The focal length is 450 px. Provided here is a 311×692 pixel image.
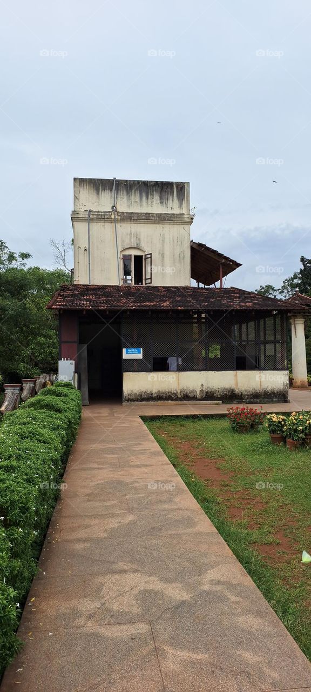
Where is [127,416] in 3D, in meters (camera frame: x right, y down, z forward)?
(-0.75, 1.88, 12.04)

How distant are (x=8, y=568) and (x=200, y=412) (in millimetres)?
10430

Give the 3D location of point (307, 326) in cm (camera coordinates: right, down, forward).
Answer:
(1110, -140, 3278)

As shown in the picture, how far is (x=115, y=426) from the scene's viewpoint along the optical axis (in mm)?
10203

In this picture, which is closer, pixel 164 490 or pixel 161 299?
pixel 164 490

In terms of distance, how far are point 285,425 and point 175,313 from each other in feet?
23.6

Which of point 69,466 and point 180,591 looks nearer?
point 180,591

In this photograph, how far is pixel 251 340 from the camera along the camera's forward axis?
50.0 ft

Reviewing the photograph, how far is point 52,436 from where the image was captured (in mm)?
5383

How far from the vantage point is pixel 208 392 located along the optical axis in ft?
48.7

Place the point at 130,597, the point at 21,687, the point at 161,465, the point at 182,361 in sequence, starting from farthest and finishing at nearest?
the point at 182,361
the point at 161,465
the point at 130,597
the point at 21,687

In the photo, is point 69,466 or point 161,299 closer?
point 69,466

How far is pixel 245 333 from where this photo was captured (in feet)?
53.3

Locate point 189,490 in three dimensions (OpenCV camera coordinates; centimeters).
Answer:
(43, 179, 557)

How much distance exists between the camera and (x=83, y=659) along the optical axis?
92.3 inches

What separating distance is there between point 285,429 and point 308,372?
23.1 metres

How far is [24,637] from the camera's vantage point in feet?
8.39

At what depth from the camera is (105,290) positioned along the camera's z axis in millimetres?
15938

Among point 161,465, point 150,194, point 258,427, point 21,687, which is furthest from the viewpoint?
point 150,194

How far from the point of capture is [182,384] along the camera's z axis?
1469cm

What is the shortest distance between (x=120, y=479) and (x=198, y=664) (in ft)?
11.8

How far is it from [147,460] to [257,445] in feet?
8.05

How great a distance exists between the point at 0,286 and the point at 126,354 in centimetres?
981
